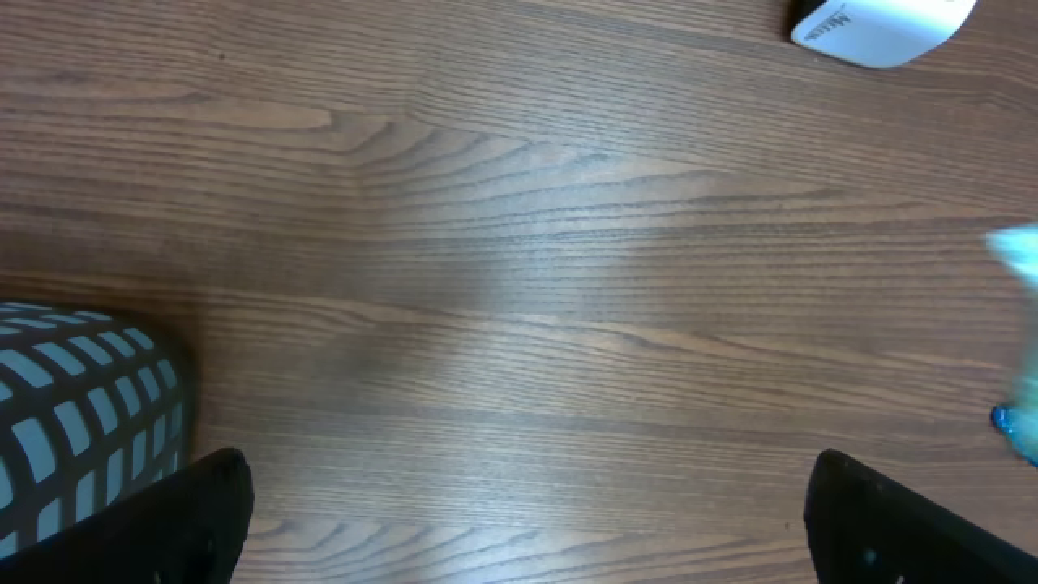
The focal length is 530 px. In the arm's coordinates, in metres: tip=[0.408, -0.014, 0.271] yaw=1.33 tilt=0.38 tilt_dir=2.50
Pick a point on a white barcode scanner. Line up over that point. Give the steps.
White barcode scanner: pixel (873, 33)
Going straight down, the gripper lands at: (460, 299)
Gap right in the image ≈ 0.268 m
Gap up in the image ≈ 0.180 m
Image right, in the arm's axes = (cos(yaw), sin(yaw)) = (cos(1.33), sin(1.33)) = (0.238, 0.971)
Image up, in the arm's axes = (-sin(yaw), cos(yaw)) = (-0.971, 0.238)
Move = gap right * image right + gap up * image up = 0.268 * (0.238, 0.971) + 0.180 * (-0.971, 0.238) = (-0.111, 0.303) m
New position = tip + move = (0.408, -0.014) + (-0.111, 0.303) = (0.297, 0.289) m
Distance to move = sqrt((-0.111)^2 + 0.303^2) = 0.323 m
Lined up to begin with (within 0.02 m)? 0.323 >= 0.02, so no
